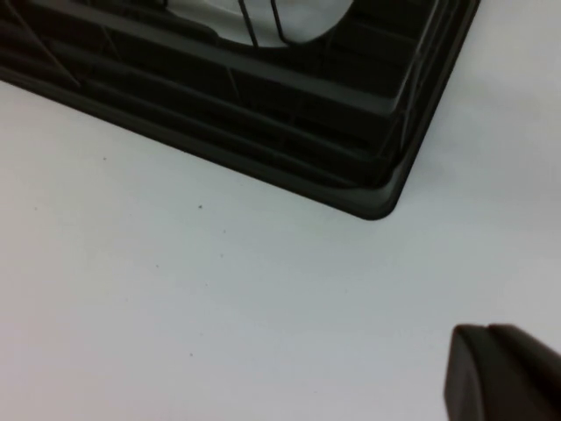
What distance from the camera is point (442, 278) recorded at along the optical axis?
1.102 ft

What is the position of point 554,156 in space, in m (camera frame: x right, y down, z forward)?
(0.184, -0.039, 0.349)

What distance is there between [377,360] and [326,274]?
0.06 m

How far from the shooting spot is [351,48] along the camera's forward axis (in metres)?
0.37

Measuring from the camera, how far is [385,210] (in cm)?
34.8

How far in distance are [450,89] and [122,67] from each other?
0.738 feet

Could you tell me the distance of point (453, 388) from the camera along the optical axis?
0.374 ft

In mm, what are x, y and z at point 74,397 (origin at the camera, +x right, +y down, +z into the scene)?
(-127, 116, 342)

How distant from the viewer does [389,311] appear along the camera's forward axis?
1.097ft

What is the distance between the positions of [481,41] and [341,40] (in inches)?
3.97

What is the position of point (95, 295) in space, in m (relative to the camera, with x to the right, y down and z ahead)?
(-0.120, 0.053, 0.357)

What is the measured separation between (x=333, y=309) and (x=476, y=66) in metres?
0.20

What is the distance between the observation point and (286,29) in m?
0.34

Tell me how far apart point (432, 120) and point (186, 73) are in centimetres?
17.1

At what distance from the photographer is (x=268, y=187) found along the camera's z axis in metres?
0.36

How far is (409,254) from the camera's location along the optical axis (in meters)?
0.34

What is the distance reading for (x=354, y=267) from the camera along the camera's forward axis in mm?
344

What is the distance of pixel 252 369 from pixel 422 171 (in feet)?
0.56
